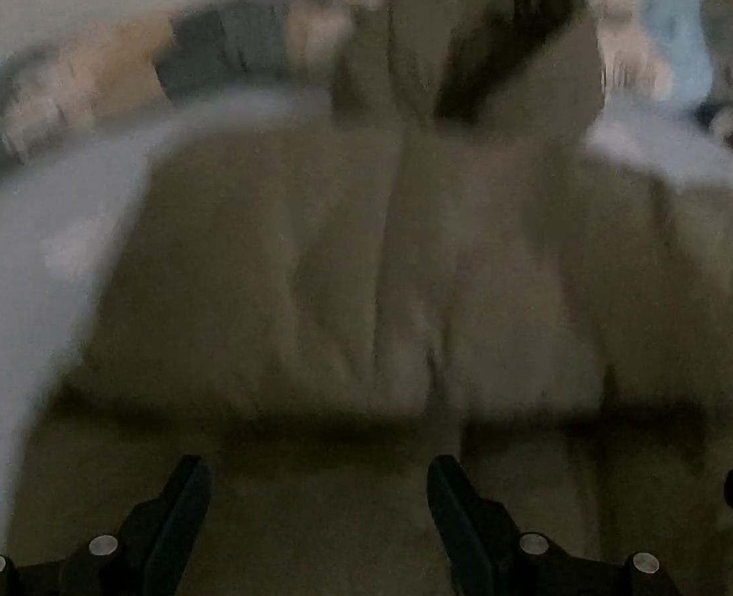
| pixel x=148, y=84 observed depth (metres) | 0.435 |
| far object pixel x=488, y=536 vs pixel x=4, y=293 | pixel x=4, y=293 |
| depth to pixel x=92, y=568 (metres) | 0.052 |
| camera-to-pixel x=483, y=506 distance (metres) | 0.084 |
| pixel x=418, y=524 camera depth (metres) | 0.120 |
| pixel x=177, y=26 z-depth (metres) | 0.414 |
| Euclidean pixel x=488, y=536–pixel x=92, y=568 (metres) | 0.082 |
